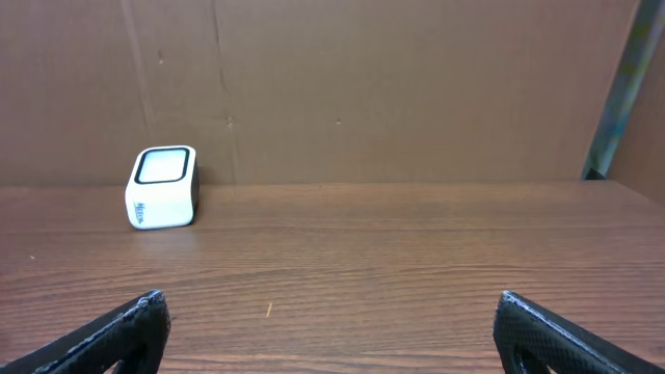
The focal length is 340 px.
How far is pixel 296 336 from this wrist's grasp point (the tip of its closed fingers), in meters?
0.250

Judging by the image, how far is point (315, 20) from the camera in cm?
54.0

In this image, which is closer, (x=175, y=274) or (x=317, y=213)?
(x=175, y=274)

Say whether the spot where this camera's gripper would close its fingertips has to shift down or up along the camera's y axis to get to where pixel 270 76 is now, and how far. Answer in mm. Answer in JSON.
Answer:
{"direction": "up", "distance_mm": 221}

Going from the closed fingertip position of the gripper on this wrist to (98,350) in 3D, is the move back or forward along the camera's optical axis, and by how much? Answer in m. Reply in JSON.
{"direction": "back", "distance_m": 0.027}

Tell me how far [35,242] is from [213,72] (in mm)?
361

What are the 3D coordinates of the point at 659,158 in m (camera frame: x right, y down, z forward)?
(0.568, -0.047, 0.576)

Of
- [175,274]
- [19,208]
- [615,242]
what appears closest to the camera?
[175,274]

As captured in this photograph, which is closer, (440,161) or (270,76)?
(270,76)

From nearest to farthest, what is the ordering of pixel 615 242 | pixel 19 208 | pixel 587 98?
pixel 615 242 → pixel 19 208 → pixel 587 98

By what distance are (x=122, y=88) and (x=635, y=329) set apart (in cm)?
76.8

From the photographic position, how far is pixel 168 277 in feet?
1.303

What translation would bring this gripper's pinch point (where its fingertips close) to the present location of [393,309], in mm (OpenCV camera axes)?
(67, 94, 257)

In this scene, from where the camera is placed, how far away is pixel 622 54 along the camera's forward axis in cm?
57.0

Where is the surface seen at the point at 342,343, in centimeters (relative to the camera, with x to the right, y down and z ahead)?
(1.2, 14.6, 31.1)

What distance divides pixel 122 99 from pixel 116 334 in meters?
0.629

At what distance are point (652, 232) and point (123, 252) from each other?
29.33 inches

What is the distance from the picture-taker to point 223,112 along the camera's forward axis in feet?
1.962

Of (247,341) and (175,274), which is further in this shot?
(175,274)

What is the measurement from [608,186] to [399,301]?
549 millimetres

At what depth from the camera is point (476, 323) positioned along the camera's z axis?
0.333 metres

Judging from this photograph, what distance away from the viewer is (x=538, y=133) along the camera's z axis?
624 millimetres

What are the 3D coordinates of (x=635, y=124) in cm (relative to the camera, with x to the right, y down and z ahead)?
(56.0, -11.2, 61.0)

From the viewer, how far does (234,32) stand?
545 millimetres

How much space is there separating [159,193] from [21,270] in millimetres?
177

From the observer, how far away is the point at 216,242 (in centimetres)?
46.5

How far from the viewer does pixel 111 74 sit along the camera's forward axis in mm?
567
